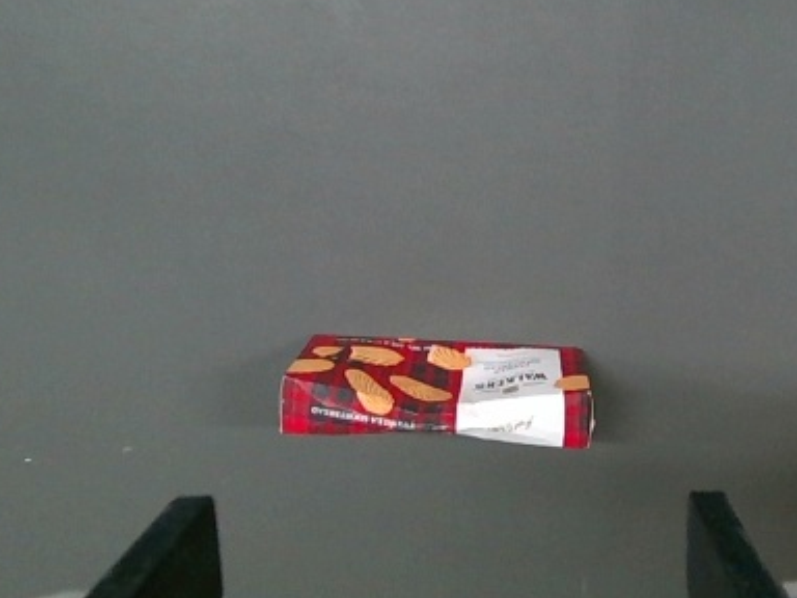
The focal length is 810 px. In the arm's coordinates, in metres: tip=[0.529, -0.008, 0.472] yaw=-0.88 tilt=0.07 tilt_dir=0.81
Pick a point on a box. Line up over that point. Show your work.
Box: pixel (436, 391)
Where the gripper would land: (492, 250)
Error right in the picture ≈ -0.040 m
Error up in the picture ≈ -0.092 m
Picture right, in the arm's axes = (cos(yaw), sin(yaw)) = (cos(-0.88), sin(-0.88)) = (0.637, -0.771)
Picture up, in the arm's axes = (-sin(yaw), cos(yaw)) = (0.771, 0.637)
Move = error right × picture right + error up × picture up = -0.040 × (0.637, -0.771) + (-0.092) × (0.771, 0.637) = (-0.096, -0.028) m
New position = tip + move = (0.529, -0.008) + (-0.096, -0.028) = (0.433, -0.036) m
Length of the move = √((-0.096)² + (-0.028)²) = 0.100 m
Lined up before the move (within 0.02 m)? 0.100 ≥ 0.02, so no
